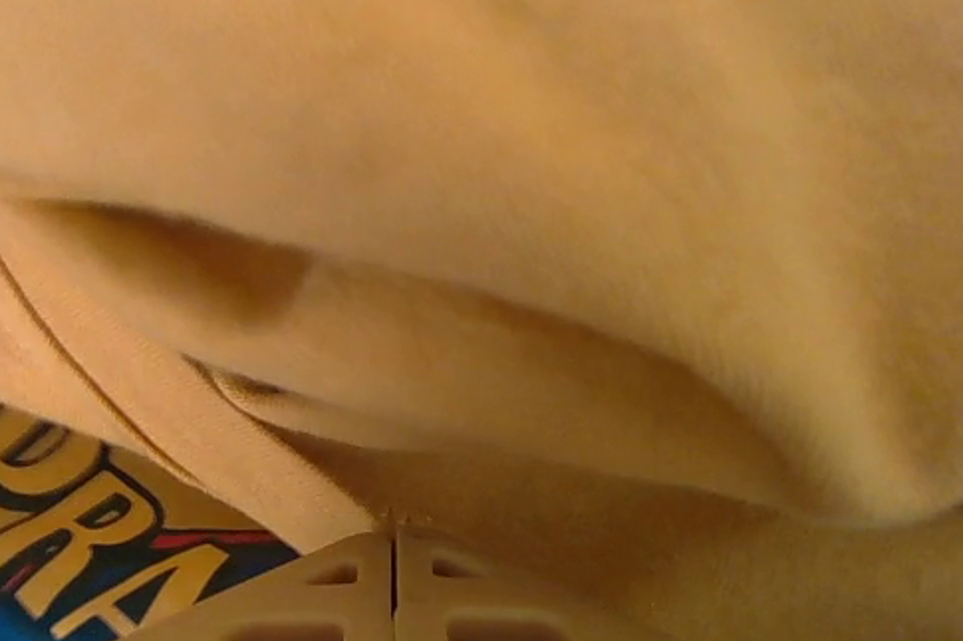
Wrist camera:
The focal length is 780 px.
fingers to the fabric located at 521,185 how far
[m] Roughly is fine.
0.05 m.

